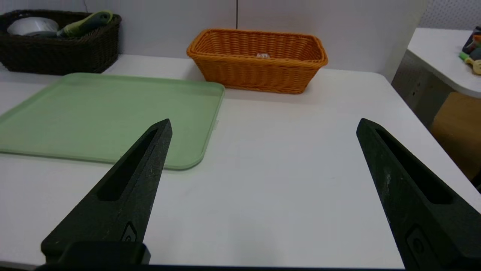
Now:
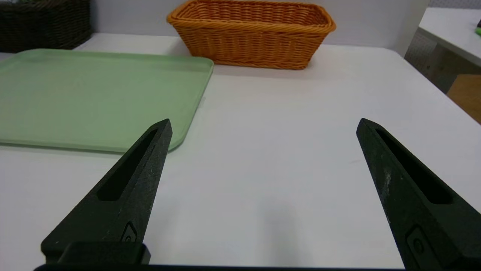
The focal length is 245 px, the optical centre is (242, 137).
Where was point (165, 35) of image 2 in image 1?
[182, 58]
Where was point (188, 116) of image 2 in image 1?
[205, 137]
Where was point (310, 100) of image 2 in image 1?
[304, 123]
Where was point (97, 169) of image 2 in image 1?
hidden
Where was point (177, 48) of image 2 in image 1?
[193, 71]
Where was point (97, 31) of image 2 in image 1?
[122, 52]
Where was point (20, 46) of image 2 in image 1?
[62, 70]
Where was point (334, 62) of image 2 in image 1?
[328, 86]
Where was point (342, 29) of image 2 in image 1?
[336, 55]
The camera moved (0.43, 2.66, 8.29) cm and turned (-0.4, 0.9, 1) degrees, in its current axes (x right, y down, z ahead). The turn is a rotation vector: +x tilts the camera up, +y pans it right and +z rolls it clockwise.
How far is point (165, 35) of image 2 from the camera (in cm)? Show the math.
In image 1: (182, 58)
Lens distortion: small
With the camera's turn undone = (182, 58) rotated by (0.4, -0.9, -1) degrees = (176, 57)
Disparity in y = 57 - 35 = 22 px
Pixels from centre = 57 - 137 = -80 px
Depth = (focal length * move down - pixels from centre * move ahead) / disparity = (245 * 2.66 - (-80) * 8.29) / 22 = (651.7 - (-663.2)) / 22 = 1314.9 / 22 = 59.8 cm
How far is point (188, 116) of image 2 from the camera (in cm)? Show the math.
In image 1: (205, 137)
Lens distortion: small
With the camera's turn undone = (205, 137) rotated by (0.4, -0.9, -1) degrees = (201, 136)
Disparity in y = 136 - 116 = 20 px
Pixels from centre = 136 - 137 = -1 px
Depth = (focal length * move down - pixels from centre * move ahead) / disparity = (245 * 2.66 - (-1) * 8.29) / 20 = (651.7 - (-8.29)) / 20 = 659.99 / 20 = 33.0 cm
